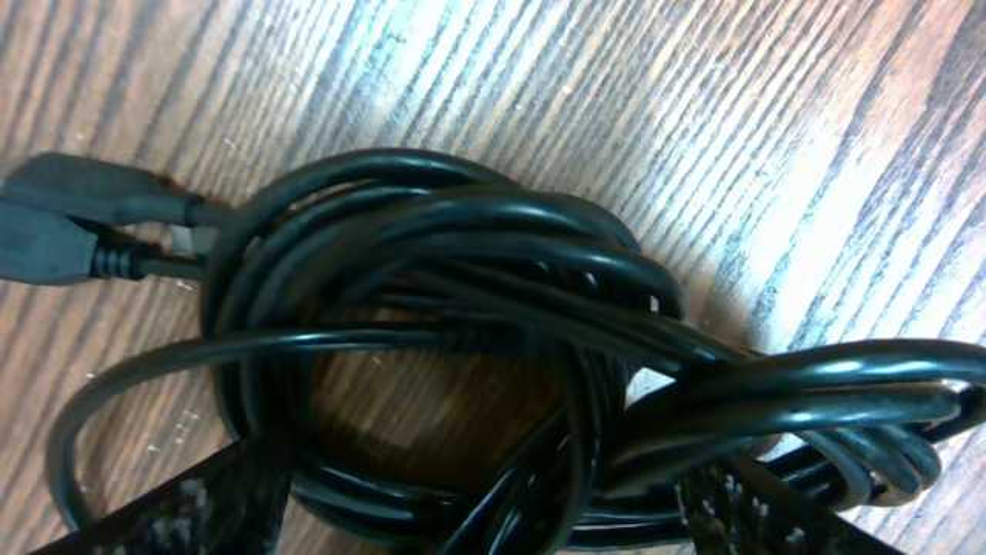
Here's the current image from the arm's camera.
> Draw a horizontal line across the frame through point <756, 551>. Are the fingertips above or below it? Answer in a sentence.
In the frame, the fingertips are above point <756, 551>.
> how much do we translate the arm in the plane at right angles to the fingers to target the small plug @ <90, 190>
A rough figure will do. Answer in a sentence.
The offset is 8 cm left and 4 cm up.
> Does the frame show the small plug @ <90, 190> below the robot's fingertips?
No.
